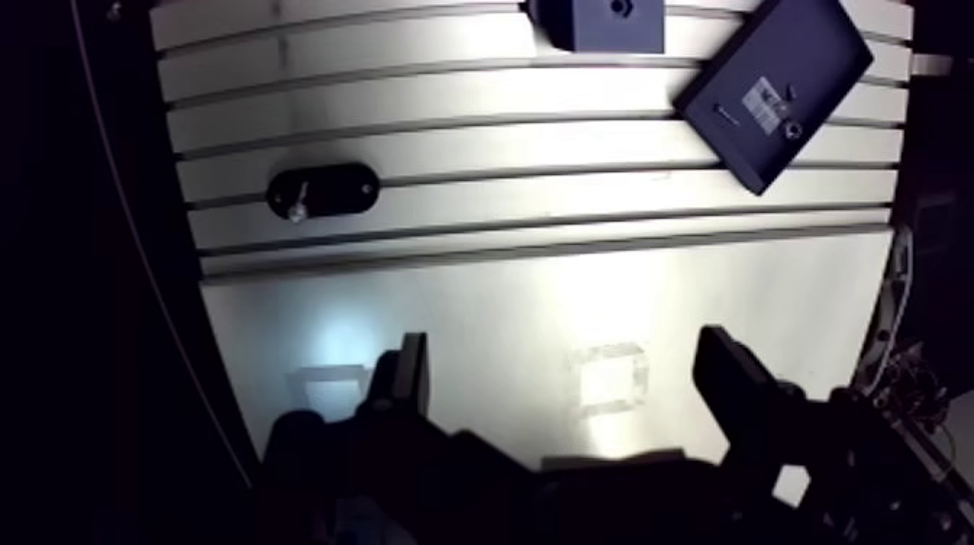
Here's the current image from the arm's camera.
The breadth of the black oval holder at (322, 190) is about 4.7 cm.
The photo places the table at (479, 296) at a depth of 53.8 cm.
